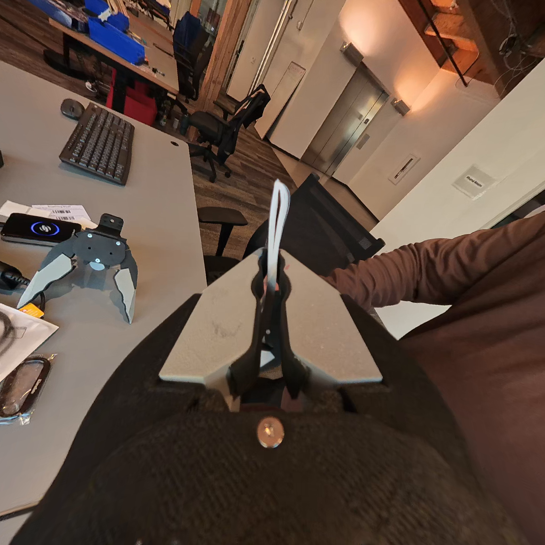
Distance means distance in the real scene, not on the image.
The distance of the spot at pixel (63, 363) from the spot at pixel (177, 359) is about 406 millimeters.
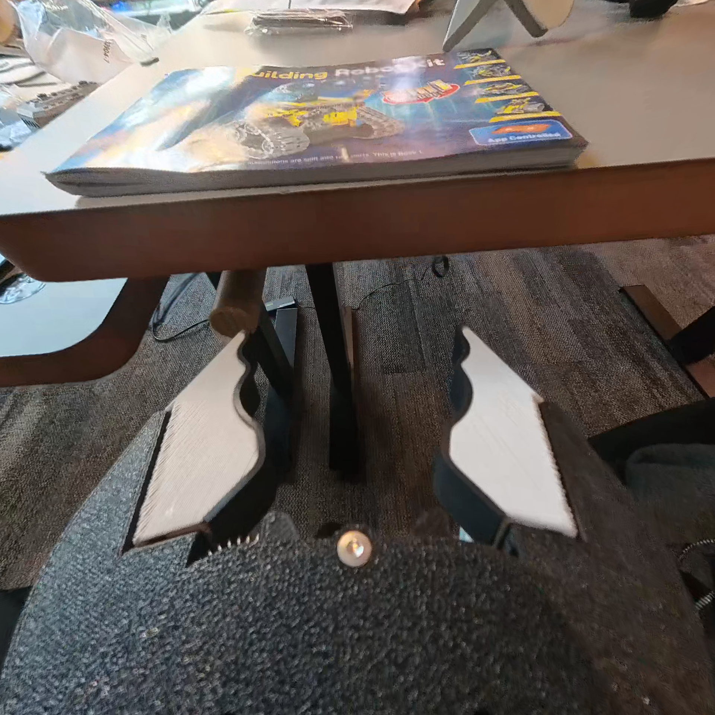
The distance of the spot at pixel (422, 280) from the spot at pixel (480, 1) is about 1013 millimeters.
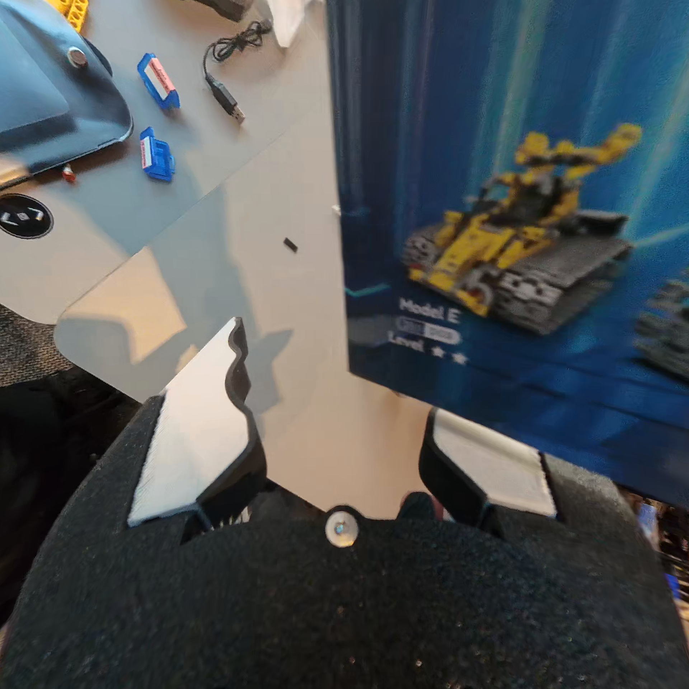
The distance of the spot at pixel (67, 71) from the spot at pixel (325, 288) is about 274 millimeters.
